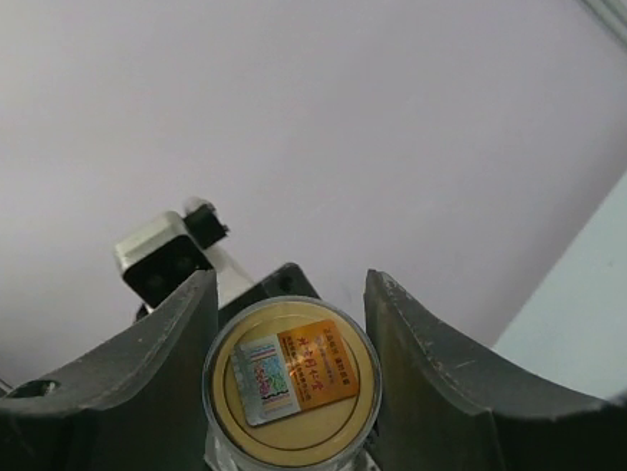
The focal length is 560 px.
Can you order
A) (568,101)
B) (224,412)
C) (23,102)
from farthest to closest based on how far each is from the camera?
1. (568,101)
2. (23,102)
3. (224,412)

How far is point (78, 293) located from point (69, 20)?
0.38 meters

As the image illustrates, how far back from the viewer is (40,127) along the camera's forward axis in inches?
30.19

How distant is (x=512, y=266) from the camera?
0.92 meters

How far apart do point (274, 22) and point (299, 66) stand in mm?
74

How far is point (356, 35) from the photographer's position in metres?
0.84

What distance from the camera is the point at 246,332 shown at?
0.12 m

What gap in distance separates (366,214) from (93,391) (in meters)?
0.81

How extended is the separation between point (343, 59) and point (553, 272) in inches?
18.01

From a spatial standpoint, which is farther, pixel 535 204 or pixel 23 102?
pixel 535 204

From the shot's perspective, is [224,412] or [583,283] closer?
[224,412]

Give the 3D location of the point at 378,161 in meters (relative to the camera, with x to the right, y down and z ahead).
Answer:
(0.099, -0.114, 0.867)

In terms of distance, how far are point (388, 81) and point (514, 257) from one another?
35.2 cm

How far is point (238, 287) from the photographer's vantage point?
1.045ft

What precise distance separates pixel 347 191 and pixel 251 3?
0.31m

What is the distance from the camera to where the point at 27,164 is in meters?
0.77

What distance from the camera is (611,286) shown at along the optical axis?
74.1 centimetres

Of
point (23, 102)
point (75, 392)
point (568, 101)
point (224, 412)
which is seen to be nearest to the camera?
point (75, 392)

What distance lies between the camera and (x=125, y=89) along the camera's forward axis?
0.79 metres

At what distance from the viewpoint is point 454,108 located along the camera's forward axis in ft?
2.90

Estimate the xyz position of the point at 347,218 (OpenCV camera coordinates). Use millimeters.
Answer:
(52, -26, 864)

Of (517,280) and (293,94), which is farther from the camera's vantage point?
(517,280)

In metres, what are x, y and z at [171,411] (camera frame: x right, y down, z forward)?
(-0.024, 0.029, 0.093)
